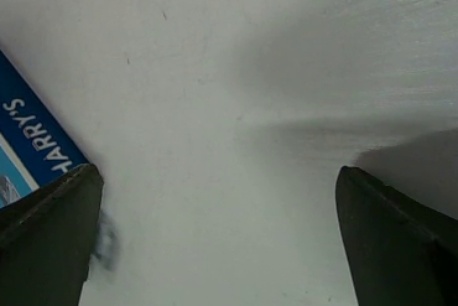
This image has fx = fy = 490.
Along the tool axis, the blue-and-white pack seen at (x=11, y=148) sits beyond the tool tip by 8.2 cm.
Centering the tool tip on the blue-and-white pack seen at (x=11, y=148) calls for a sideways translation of 11.7 cm left.
